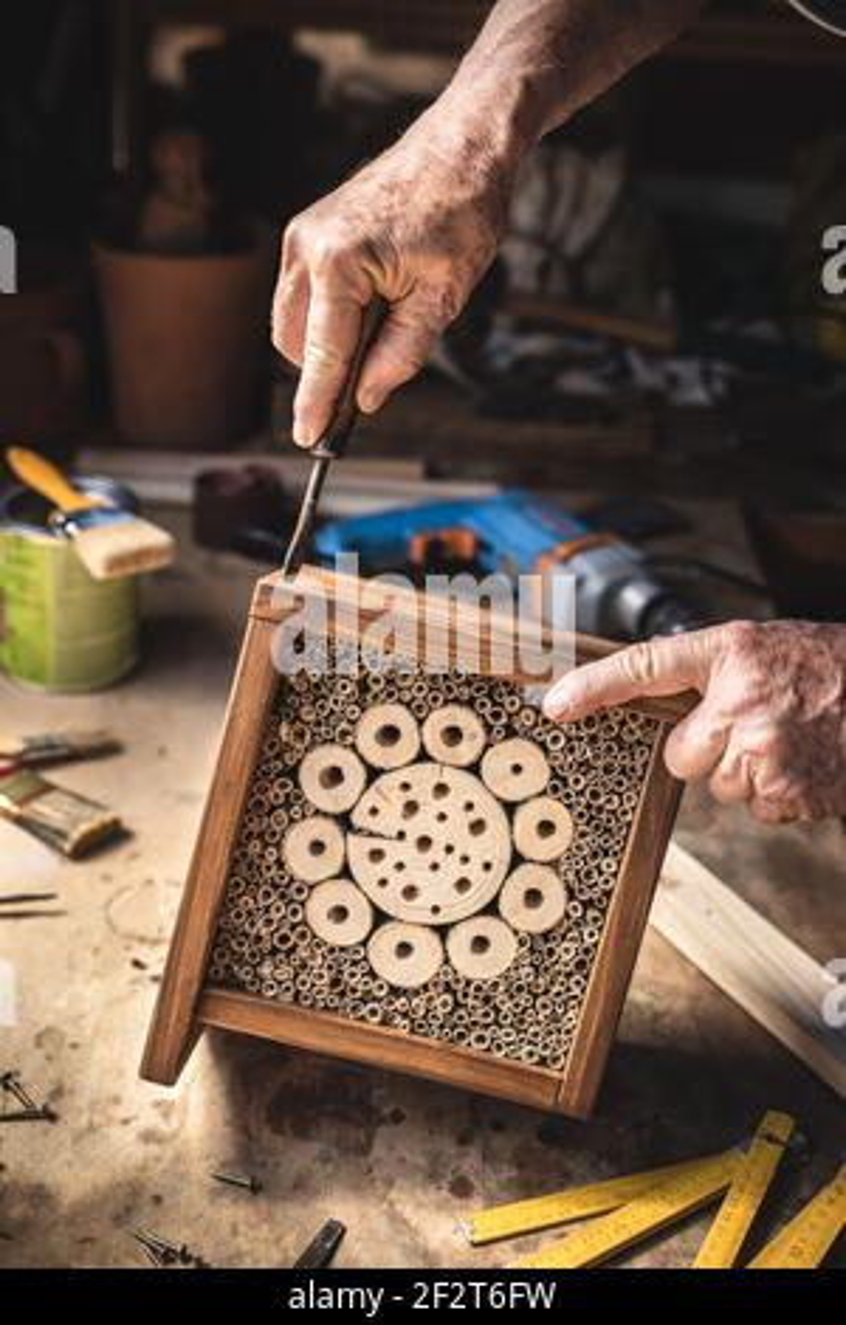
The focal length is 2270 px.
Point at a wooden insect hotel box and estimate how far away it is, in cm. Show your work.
Location: (418, 852)
Edges: (334, 576), (497, 1095)
Size in pixels = sqrt((497 - 334)^2 + (1095 - 576)^2) = 544 px
Physical size: about 27.4 cm
Distance = focal length * physical size / size in pixels = 2270 * 27.4 / 544 = 114.3 cm
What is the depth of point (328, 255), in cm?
114.6
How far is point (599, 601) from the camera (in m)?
1.595
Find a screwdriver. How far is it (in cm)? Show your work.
Location: (334, 438)
Edges: (286, 579), (382, 300)
Size in pixels = sqrt((382 - 286)^2 + (579 - 300)^2) = 295 px
Physical size: about 15.0 cm
Distance = focal length * physical size / size in pixels = 2270 * 15.0 / 295 = 115.4 cm
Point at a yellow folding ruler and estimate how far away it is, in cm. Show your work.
Location: (672, 1205)
Edges: (466, 1230), (844, 1188)
Size in pixels = sqrt((844 - 466)^2 + (1230 - 1188)^2) = 380 px
Physical size: about 18.7 cm
Distance = focal length * physical size / size in pixels = 2270 * 18.7 / 380 = 111.7 cm
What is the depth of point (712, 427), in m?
2.022
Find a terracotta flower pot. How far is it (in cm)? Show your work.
Location: (187, 342)
Edges: (181, 446), (190, 255)
Size in pixels = sqrt((190 - 181)^2 + (446 - 255)^2) = 191 px
Physical size: about 16.5 cm
Distance = focal length * physical size / size in pixels = 2270 * 16.5 / 191 = 196.1 cm
